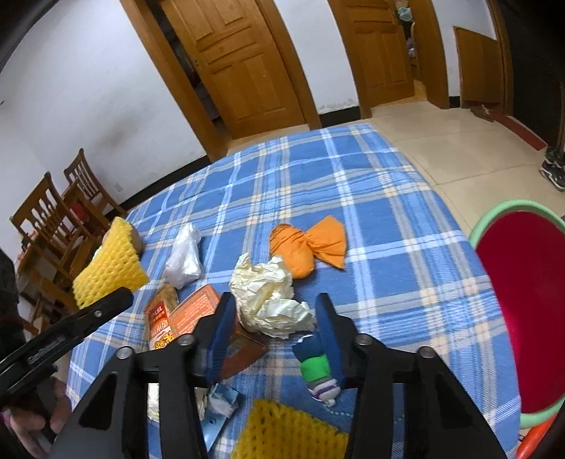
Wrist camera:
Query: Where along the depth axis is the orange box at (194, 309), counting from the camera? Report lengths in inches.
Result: Approximately 5 in.
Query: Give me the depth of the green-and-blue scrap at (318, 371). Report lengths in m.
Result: Roughly 0.11 m.
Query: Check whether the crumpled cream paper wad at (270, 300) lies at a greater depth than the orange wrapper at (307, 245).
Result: no
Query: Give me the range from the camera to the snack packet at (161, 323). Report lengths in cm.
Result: Depth: 17 cm.
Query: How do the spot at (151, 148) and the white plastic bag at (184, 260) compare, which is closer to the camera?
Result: The white plastic bag at (184, 260) is the nearer one.
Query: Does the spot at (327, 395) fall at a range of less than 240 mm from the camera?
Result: yes
